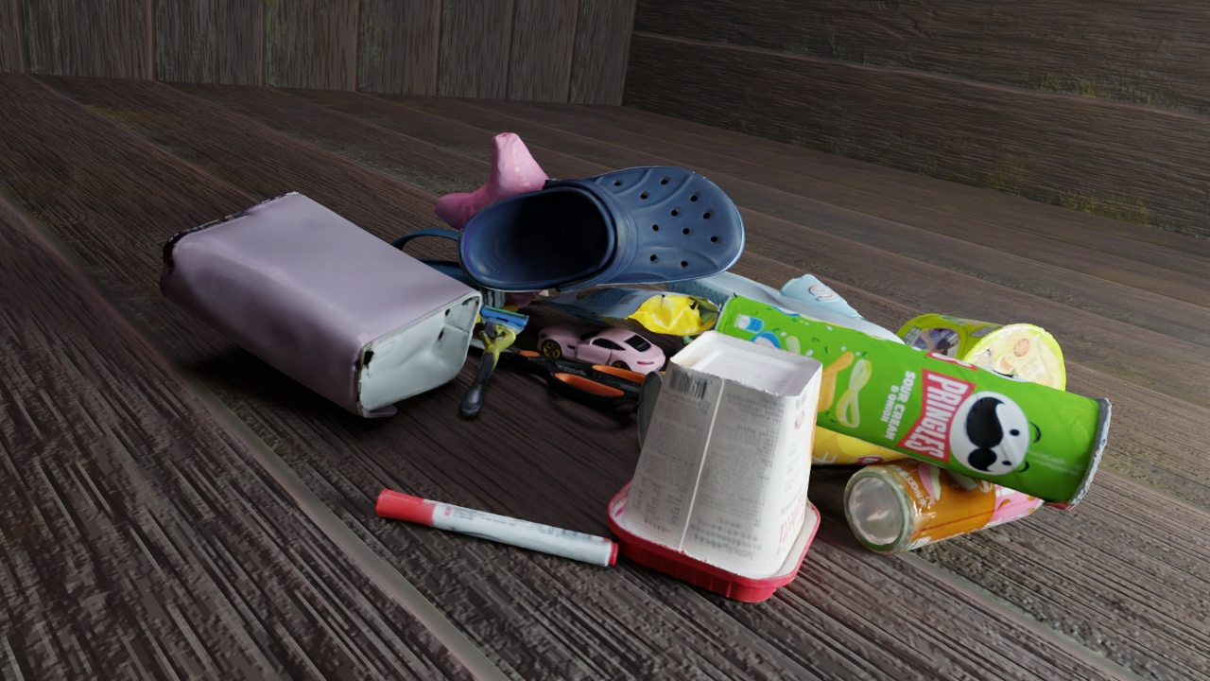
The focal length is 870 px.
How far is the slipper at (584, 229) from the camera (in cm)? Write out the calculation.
Edges: (458, 242), (740, 216)
Physical span parallel to the image plane ≈ 24.4 cm
Span in the image = √((740 − 458)² + (242 − 216)²) = 283 px
Distance from the camera = focal length × physical span / span in the image = 870 × 24.4 / 283 = 75.0 cm
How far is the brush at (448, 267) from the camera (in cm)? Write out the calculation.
Edges: (396, 238), (502, 306)
Physical span parallel to the image plane ≈ 12.1 cm
Span in the image = √((502 − 396)² + (306 − 238)²) = 126 px
Distance from the camera = focal length × physical span / span in the image = 870 × 12.1 / 126 = 83.5 cm
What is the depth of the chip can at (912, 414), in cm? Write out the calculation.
Edges: (714, 327), (1107, 437)
Physical span parallel to the image plane ≈ 26.0 cm
Span in the image = √((1107 − 714)² + (437 − 327)²) = 408 px
Distance from the camera = focal length × physical span / span in the image = 870 × 26.0 / 408 = 55.4 cm
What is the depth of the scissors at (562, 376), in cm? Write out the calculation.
Edges: (498, 361), (639, 395)
Physical span parallel to the image plane ≈ 12.7 cm
Span in the image = √((639 − 498)² + (395 − 361)²) = 145 px
Distance from the camera = focal length × physical span / span in the image = 870 × 12.7 / 145 = 76.2 cm
